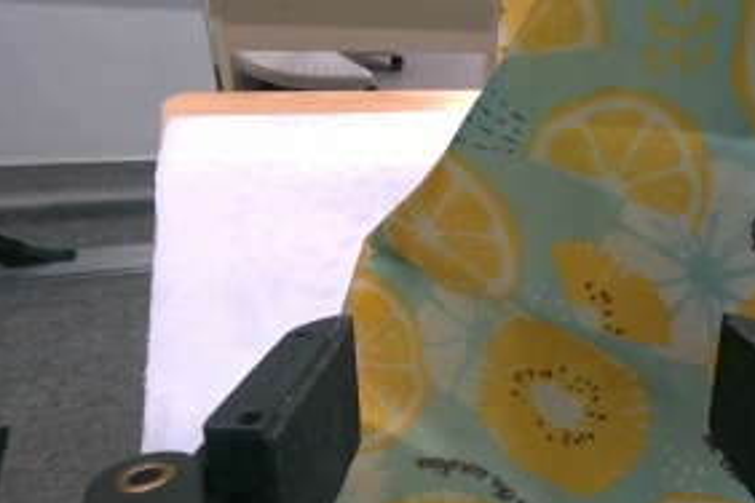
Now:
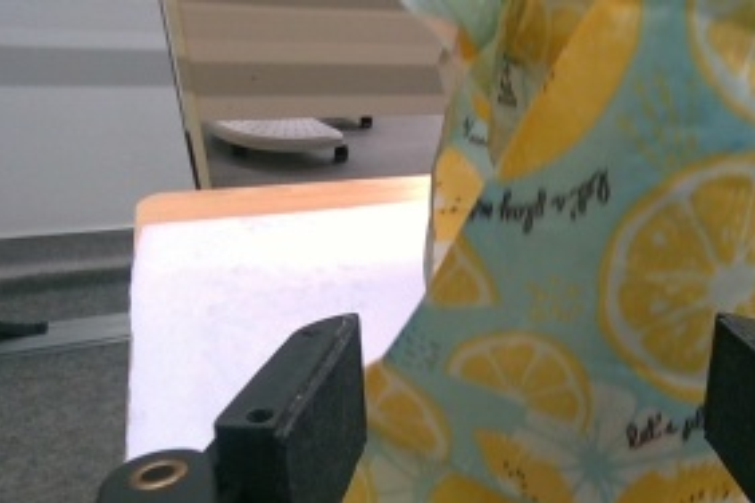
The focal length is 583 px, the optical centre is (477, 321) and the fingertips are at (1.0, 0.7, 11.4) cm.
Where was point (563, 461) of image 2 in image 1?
[664, 272]
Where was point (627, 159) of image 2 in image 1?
out of view
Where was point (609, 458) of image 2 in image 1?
[723, 264]
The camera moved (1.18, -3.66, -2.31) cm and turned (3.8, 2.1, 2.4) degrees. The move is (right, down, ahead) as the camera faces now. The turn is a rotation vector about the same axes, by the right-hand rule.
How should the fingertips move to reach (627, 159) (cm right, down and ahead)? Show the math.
Match in image 1: out of view, so can't triangulate
Estimated depth ≈ 13.1 cm
Right of the camera = (x - centre x) * depth / focal length = (627 - 477) * 13.1 / 583 = 3.4 cm
Down from the camera = (y - centre y) * depth / focal length = (159 - 321) * 13.1 / 583 = -3.6 cm
From the fingertips = (right, down, depth) - fingertips = (3.4, -3.6, 13.1) - (1.0, 0.7, 11.4) = (2.4, -4.3, 1.7) cm
Is that point where the fingertips would close? no
